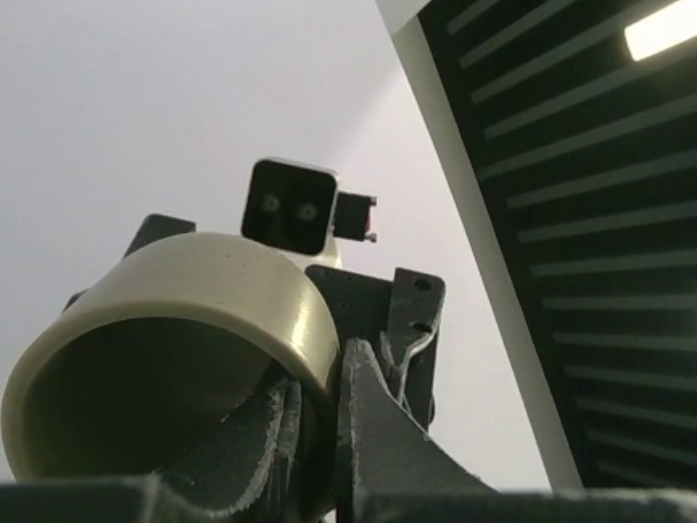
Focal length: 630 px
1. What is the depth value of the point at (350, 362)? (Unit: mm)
Roughly 127 mm
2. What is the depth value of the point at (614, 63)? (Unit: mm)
Roughly 2085 mm
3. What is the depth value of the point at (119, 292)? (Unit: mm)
Roughly 119 mm
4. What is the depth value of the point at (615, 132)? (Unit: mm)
Roughly 2133 mm
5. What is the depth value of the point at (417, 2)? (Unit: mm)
Roughly 1235 mm
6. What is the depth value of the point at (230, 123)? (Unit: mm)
Roughly 870 mm
